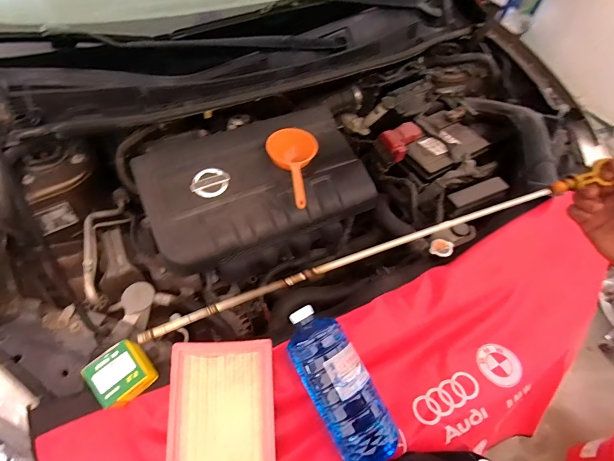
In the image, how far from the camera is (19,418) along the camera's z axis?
1.637 ft

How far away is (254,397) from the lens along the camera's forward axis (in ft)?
1.856

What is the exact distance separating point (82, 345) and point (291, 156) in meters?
0.546

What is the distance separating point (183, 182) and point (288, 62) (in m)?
0.405

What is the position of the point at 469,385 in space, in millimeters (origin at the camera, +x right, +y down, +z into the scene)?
(309, 297, 683)

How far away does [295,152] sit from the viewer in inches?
29.80

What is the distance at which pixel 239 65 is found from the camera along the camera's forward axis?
2.695 feet

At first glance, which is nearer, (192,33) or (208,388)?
(208,388)

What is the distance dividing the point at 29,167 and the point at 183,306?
0.445 metres

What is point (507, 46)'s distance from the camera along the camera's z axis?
1081mm

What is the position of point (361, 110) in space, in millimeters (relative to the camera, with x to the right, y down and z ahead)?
(158, -357, 1038)

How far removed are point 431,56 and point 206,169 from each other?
0.922 metres

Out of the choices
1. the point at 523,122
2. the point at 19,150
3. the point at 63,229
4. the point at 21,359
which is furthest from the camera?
the point at 523,122

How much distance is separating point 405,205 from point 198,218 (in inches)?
21.27

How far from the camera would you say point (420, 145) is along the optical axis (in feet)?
3.039

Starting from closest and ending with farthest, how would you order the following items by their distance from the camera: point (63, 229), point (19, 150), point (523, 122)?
point (19, 150) < point (63, 229) < point (523, 122)

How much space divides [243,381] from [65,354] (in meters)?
0.315

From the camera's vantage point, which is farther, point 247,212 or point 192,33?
point 192,33

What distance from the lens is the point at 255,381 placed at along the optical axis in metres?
0.572

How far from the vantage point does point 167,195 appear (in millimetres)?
679

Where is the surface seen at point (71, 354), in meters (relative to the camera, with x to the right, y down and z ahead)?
(-0.414, 0.217, 0.573)

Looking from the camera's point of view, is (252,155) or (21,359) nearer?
(21,359)

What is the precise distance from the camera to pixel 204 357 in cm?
57.1
